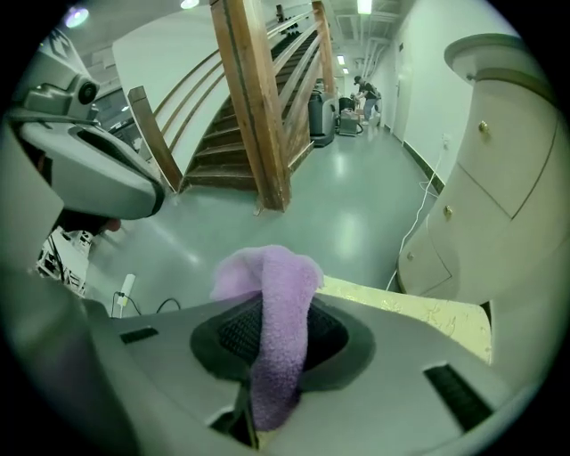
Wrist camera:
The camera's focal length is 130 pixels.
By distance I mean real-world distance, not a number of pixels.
Compute the norm of the vector from the spot at pixel (223, 166) to the spot at pixel (349, 157).
Best guess: 137.9cm.
Compute the norm of the vector from the spot at pixel (401, 242) to the spot at pixel (387, 283).
Best guess: 25.8cm.
Compute the norm of the vector from the spot at pixel (348, 259) to the spot at pixel (223, 181).
Best guess: 116.4cm.
